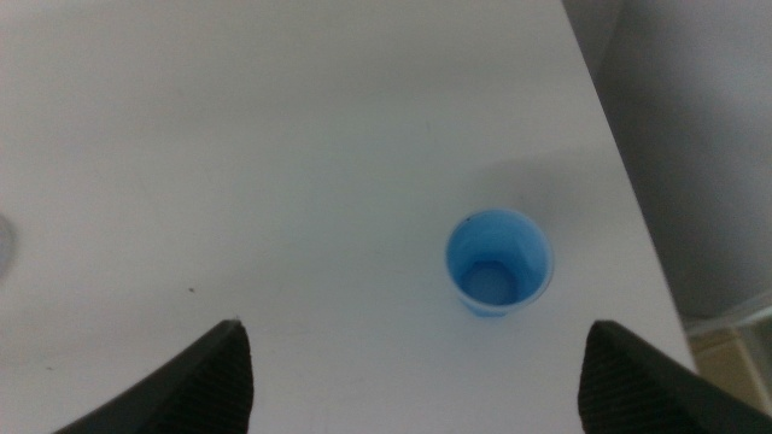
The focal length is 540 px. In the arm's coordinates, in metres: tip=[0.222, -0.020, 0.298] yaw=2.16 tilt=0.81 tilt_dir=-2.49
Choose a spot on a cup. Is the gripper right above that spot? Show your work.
Cup: at (497, 264)
Where the gripper would land: below the picture
Offset right in the picture ≈ 0.061 m
Offset up in the picture ≈ 0.134 m
Picture right, in the arm's axes = (cos(yaw), sin(yaw)) = (cos(2.16), sin(2.16)) = (-0.556, 0.831)
Picture up, in the arm's axes = (-sin(yaw), cos(yaw)) = (-0.831, -0.556)
Move = offset right × picture right + offset up × picture up = 0.061 × (-0.556, 0.831) + 0.134 × (-0.831, -0.556) = (-0.145, -0.024) m
Target = tip + move = (0.222, -0.020) + (-0.145, -0.024) = (0.077, -0.044) m
Distance to move = √((-0.145)² + (-0.024)²) = 0.147 m
Lined up (within 0.02 m)? 0.147 ≥ 0.02, so no
